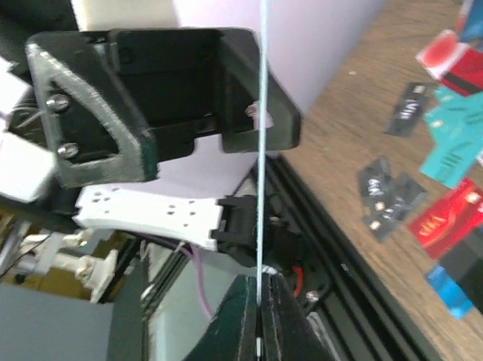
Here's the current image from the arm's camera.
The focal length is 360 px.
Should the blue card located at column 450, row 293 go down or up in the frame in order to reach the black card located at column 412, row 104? Up.
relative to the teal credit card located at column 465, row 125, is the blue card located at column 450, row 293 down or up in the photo Down.
